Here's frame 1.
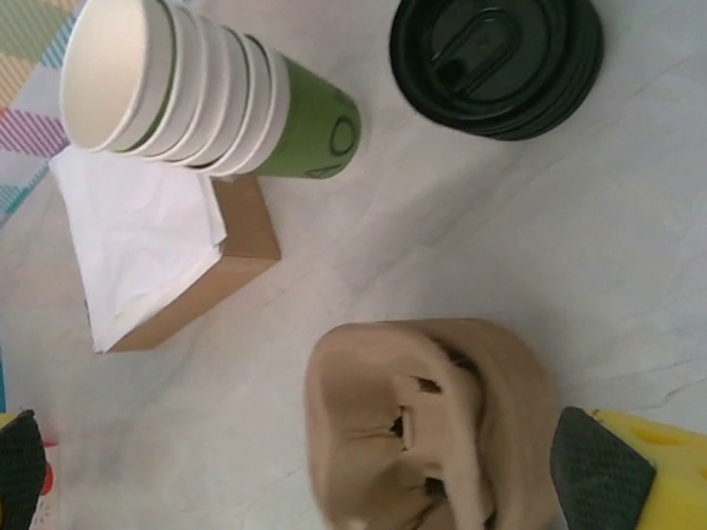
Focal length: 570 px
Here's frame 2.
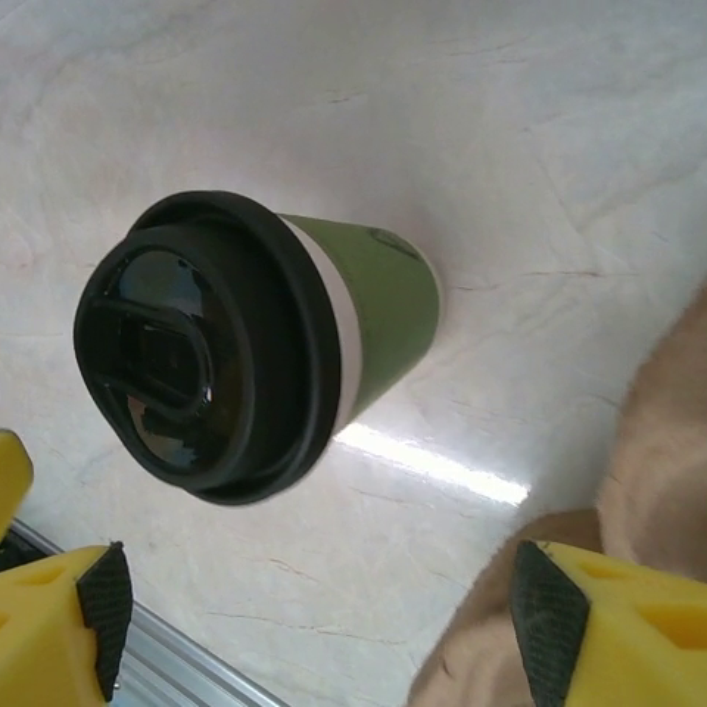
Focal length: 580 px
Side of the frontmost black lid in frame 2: left.
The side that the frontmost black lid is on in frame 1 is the right.
